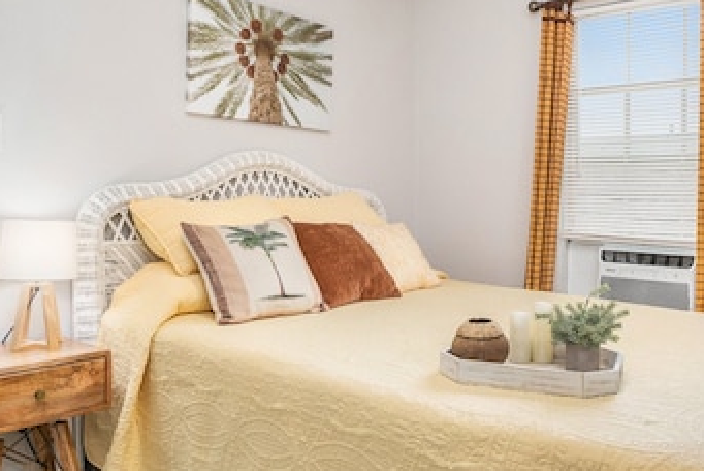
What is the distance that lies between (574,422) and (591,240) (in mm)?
2230

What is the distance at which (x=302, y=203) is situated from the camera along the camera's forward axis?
10.1ft

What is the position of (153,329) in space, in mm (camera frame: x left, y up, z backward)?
(622, -299, -2237)

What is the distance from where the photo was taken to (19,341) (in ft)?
7.45

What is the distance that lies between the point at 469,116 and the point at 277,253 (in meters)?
1.78

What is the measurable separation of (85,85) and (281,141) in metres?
0.96

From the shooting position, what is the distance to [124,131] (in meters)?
2.77

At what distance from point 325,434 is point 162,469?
804mm

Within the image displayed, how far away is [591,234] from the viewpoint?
327 centimetres

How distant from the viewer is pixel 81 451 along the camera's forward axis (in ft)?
8.55

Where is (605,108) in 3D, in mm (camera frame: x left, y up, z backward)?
(-1340, 670, -3221)

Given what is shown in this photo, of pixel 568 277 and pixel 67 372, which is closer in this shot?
pixel 67 372

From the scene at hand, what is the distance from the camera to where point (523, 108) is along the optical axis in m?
3.50

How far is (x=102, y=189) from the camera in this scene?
2.66m

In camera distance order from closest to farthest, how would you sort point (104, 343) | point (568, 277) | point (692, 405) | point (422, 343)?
1. point (692, 405)
2. point (422, 343)
3. point (104, 343)
4. point (568, 277)

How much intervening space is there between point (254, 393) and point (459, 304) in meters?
1.06

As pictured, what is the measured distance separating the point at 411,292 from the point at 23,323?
4.78 feet

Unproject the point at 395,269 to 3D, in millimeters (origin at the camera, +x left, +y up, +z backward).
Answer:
(-207, -149, -2904)

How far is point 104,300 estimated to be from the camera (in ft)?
8.43

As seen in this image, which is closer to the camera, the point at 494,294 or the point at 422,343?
the point at 422,343

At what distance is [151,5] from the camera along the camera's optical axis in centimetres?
280

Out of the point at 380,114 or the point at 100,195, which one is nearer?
the point at 100,195

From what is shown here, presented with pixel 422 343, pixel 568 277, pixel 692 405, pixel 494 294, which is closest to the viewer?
pixel 692 405
